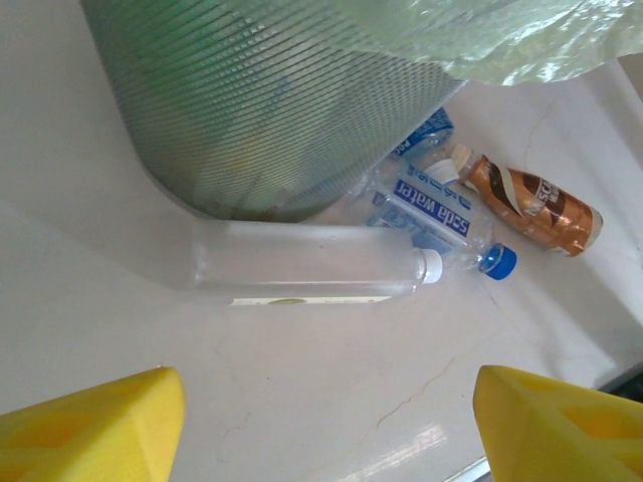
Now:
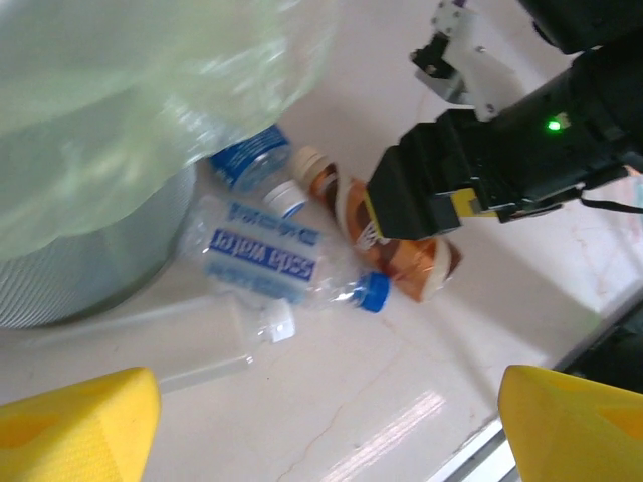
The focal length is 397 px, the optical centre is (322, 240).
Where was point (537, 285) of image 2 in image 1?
[611, 303]
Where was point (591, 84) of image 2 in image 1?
moved
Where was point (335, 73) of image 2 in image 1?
[470, 93]
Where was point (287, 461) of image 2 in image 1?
[408, 392]
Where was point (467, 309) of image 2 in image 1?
[556, 307]
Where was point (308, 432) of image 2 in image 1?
[427, 372]
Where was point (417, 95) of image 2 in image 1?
[530, 127]
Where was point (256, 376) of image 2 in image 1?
[391, 314]
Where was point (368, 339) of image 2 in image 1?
[479, 309]
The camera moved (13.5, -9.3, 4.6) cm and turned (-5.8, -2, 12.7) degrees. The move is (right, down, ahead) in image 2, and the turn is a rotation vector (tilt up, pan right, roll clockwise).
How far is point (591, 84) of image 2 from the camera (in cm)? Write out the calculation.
Same point in image 1: it moved, so can't triangulate
Estimated depth ≈ 17.6 cm
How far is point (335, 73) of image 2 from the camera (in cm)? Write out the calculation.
Same point in image 1: (470, 93)
Lens distortion: small
Without the rotation = (470, 93) rotated by (5.8, 2, -12.7) degrees = (451, 10)
Shift in x = 451 - 335 = 116 px
Pixels from centre = 451 - 322 = 129 px
Depth = (focal length × move right - pixels from centre × move ahead) / shift = (397 × 13.5 - 129 × 4.6) / 116 = (5359.5 - 593.4) / 116 = 4766.1 / 116 = 41.1 cm
